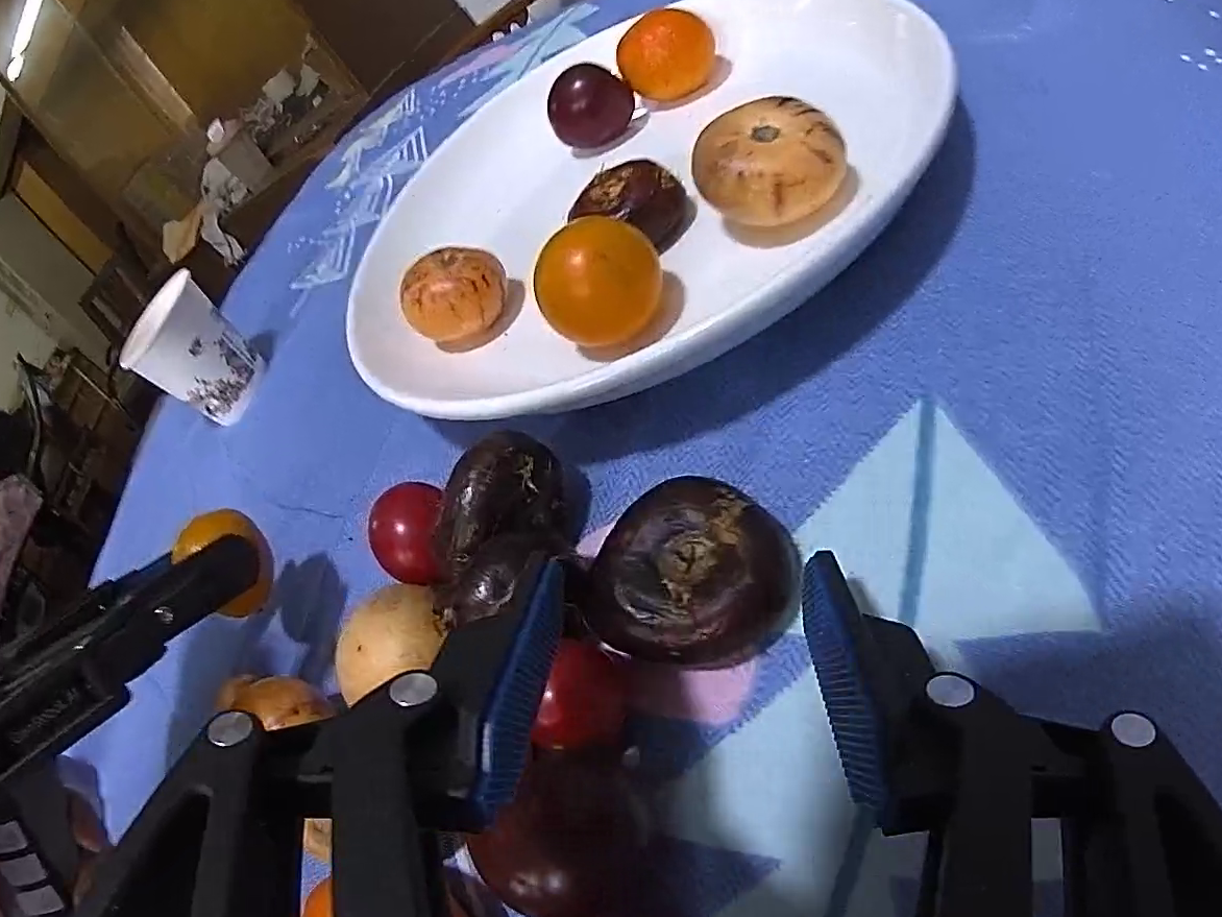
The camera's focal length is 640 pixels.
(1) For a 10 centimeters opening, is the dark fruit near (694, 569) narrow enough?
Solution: Yes
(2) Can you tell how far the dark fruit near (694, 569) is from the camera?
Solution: The depth is 134 millimeters.
